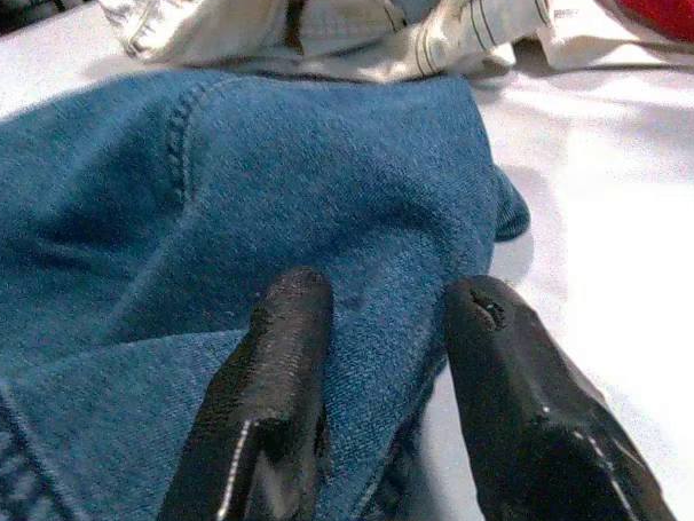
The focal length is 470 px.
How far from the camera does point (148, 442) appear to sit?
0.088 meters

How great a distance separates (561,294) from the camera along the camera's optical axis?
0.502 ft

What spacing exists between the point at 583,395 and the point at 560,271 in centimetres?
10.6

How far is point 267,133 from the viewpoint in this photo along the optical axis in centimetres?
11.2

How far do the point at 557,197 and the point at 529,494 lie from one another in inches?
5.90

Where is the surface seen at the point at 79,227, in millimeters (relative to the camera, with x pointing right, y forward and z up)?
(-74, 129, 9)

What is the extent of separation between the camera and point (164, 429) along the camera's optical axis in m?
0.088

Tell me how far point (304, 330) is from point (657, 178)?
6.97 inches

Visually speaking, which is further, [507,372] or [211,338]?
[211,338]

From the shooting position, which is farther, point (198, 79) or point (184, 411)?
point (198, 79)

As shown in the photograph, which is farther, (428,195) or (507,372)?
(428,195)

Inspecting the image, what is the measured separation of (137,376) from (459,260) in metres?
0.073

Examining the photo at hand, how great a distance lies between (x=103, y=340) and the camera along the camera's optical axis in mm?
119

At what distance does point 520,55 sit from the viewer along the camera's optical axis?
275 millimetres

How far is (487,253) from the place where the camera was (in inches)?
4.54

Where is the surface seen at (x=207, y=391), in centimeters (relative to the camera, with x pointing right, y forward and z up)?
(-2.0, 6.7, -1.9)

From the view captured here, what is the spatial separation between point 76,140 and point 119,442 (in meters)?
0.088

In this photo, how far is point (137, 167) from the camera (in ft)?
0.409

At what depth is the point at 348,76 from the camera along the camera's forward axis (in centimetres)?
29.0

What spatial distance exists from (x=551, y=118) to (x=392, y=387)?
0.189m

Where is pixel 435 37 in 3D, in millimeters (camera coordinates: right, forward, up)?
(48, 250, 121)
